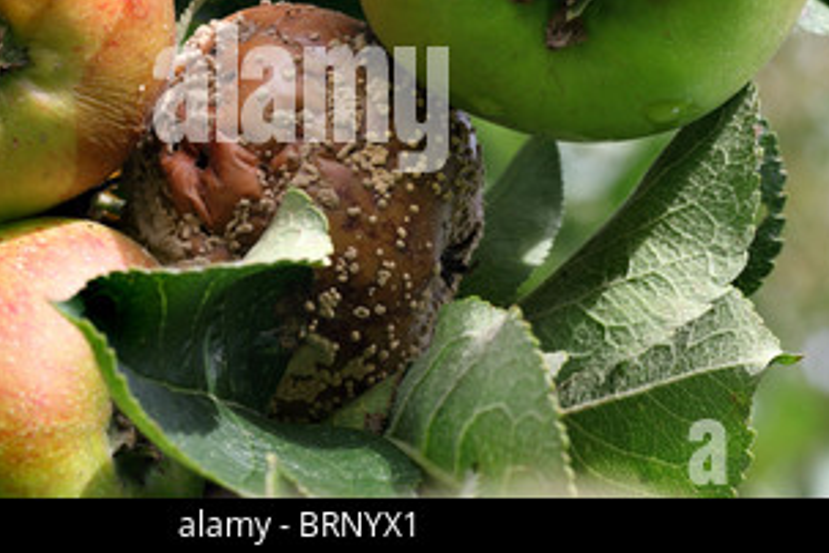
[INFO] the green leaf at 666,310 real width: 4.1 cm.
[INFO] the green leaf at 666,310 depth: 37.3 cm.
